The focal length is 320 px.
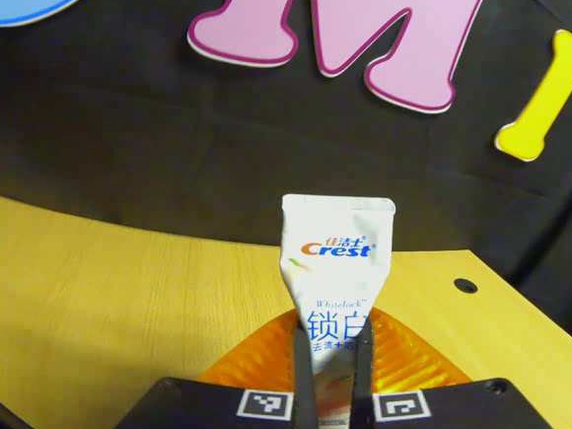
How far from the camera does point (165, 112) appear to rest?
13.04 inches

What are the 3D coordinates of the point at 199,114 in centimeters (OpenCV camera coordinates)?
(-10.5, -12.8, 34.5)

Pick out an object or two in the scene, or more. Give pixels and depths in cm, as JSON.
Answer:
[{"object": "wooden desktop", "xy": [103, 322], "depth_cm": 29.7}, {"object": "white toothpaste tube", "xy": [336, 257], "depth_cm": 13.4}]

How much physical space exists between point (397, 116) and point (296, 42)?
180 mm

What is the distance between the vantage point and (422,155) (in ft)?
1.43

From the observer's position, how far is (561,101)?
1.238ft

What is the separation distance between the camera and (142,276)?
0.39 meters

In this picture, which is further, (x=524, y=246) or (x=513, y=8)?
(x=524, y=246)

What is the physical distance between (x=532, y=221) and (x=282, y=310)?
25.20 inches

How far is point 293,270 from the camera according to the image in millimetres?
136

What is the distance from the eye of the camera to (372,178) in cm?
45.4

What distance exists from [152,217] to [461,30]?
0.53 metres

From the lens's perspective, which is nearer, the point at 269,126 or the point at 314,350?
the point at 314,350

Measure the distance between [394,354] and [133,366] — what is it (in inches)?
11.12

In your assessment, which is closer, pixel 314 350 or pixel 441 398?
pixel 441 398

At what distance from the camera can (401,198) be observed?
487 millimetres

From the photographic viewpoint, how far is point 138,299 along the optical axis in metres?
0.35

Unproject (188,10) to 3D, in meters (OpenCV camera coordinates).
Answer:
(-0.113, -0.230, 0.252)
